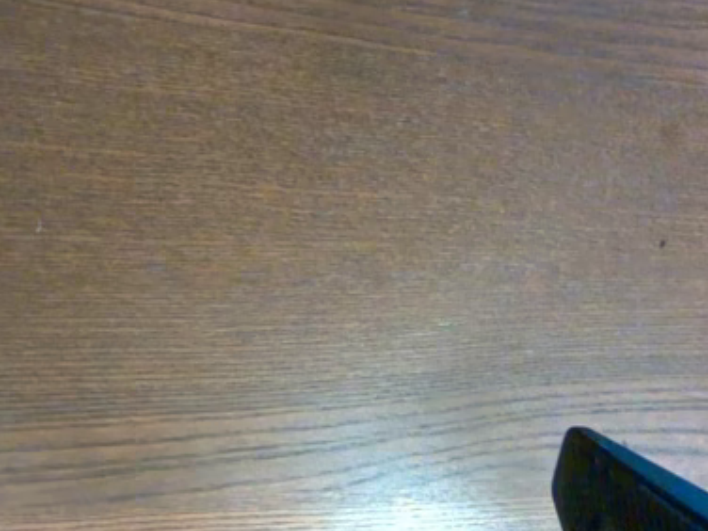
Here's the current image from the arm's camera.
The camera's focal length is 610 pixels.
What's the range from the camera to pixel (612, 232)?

27.6cm

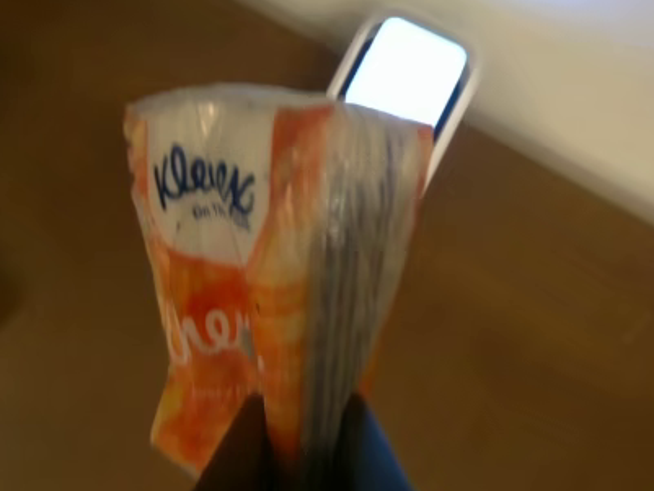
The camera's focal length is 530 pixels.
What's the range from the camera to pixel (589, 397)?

39.8cm

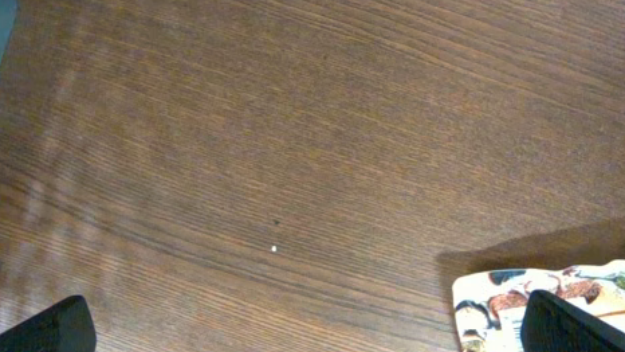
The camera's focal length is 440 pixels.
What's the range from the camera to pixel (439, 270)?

27.2cm

